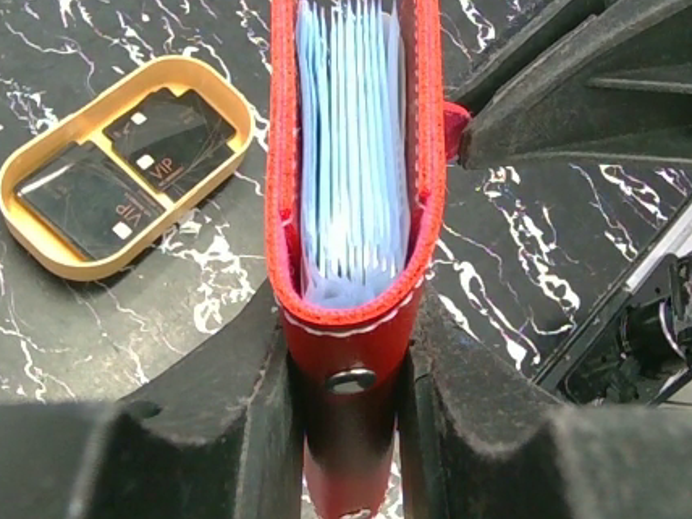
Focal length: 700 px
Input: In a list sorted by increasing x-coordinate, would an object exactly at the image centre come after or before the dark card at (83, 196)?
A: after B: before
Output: A: after
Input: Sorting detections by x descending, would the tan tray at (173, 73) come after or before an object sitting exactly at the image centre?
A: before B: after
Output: B: after
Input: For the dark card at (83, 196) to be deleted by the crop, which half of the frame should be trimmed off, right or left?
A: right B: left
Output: B: left
